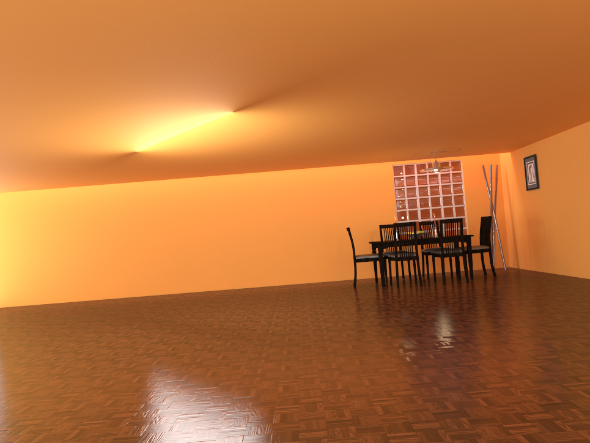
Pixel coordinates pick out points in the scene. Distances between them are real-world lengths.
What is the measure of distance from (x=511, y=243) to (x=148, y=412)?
699cm

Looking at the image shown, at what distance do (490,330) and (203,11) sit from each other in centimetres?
273

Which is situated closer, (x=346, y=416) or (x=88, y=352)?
(x=346, y=416)

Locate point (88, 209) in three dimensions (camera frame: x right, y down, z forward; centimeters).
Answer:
(-320, -19, 840)

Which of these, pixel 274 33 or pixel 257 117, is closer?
pixel 274 33

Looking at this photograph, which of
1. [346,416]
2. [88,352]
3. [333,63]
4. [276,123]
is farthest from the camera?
[276,123]

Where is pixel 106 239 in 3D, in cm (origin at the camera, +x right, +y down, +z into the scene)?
(-291, 28, 839)

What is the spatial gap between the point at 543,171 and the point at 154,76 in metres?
5.56

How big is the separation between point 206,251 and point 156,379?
17.6 ft

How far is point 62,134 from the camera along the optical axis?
14.5 feet

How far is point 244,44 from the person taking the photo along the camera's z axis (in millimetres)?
2705

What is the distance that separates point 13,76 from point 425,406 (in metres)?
2.65

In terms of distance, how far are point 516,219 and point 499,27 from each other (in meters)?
5.70

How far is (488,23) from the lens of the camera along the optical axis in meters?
2.68

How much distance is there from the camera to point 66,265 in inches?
330

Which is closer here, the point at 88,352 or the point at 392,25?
the point at 392,25

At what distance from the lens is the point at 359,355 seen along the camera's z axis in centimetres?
325

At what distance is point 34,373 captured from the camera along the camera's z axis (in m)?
3.46

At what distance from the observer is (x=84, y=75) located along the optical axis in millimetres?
2991

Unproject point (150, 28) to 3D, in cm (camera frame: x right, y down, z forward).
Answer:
(-65, -86, 242)

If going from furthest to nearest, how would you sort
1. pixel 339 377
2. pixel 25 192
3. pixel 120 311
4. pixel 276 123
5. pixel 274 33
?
pixel 25 192, pixel 120 311, pixel 276 123, pixel 339 377, pixel 274 33

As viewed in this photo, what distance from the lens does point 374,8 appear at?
94.2 inches

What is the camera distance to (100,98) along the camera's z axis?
11.3 feet
